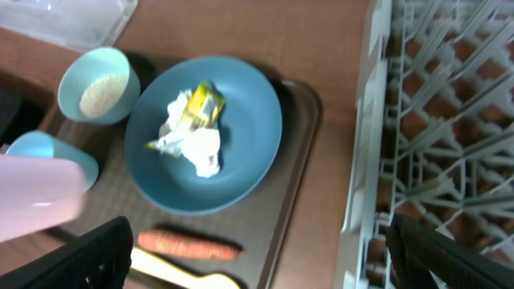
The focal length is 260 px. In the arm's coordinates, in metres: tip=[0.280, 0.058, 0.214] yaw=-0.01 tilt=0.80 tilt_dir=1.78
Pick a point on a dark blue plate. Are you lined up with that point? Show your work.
Dark blue plate: at (186, 193)
Spot straight below the gripper: (296, 237)
Error right in the image ≈ -0.135 m
Error up in the image ≈ 0.052 m
Image right, in the arm's axes = (cos(yaw), sin(yaw)) = (cos(-0.01), sin(-0.01)) = (1.000, -0.010)
Image up, in the arm's axes = (-sin(yaw), cos(yaw)) = (0.010, 1.000)
Move = error right × image right + error up × image up = -0.135 × (1.000, -0.010) + 0.052 × (0.010, 1.000) = (-0.134, 0.053) m
Goal = tip + move = (0.280, 0.058) + (-0.134, 0.053) = (0.146, 0.111) m
Length of the move = √((-0.134)² + 0.053²) = 0.144 m
Lined up (within 0.02 m)? 0.144 ≥ 0.02, so no
